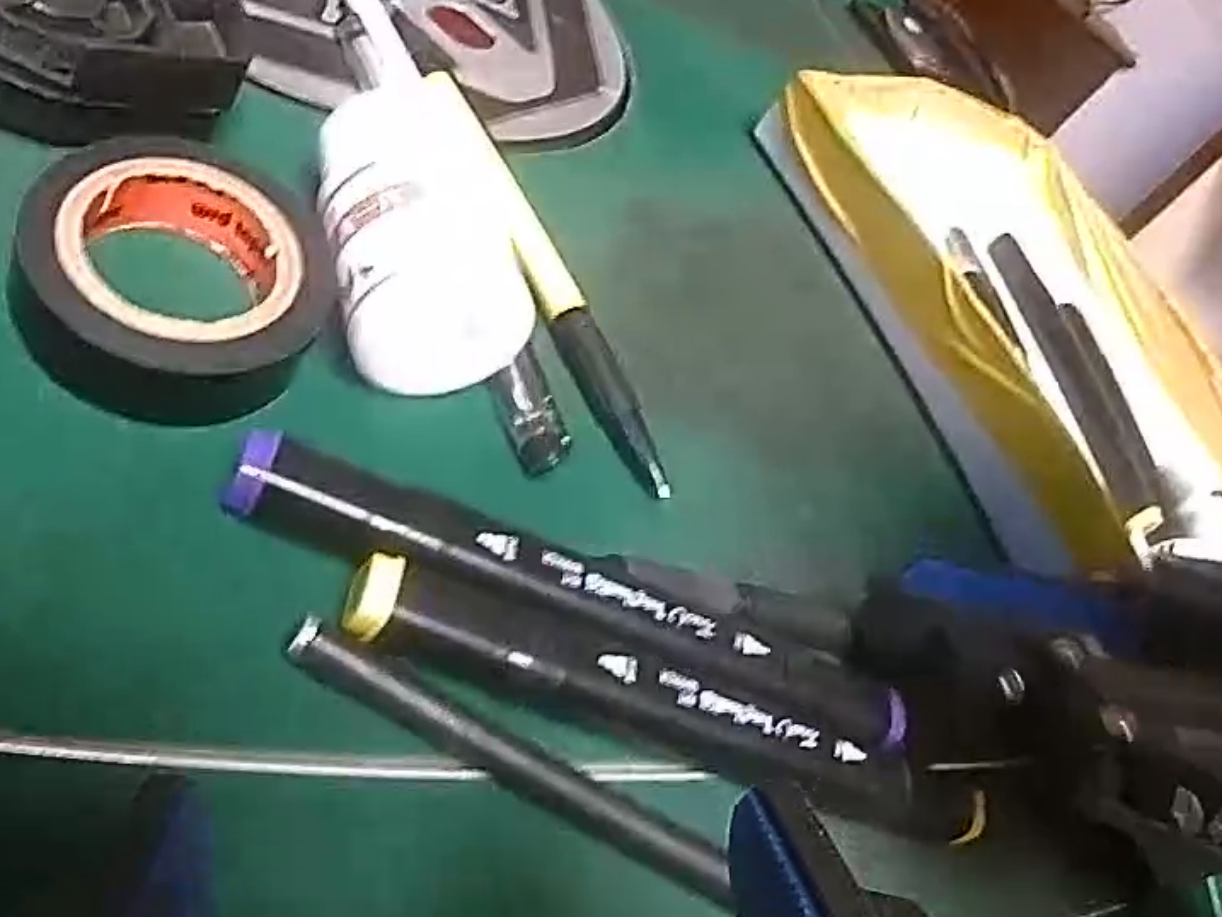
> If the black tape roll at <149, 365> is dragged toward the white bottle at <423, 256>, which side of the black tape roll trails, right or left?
left
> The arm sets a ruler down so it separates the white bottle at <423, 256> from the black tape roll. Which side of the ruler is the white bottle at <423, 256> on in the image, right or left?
right
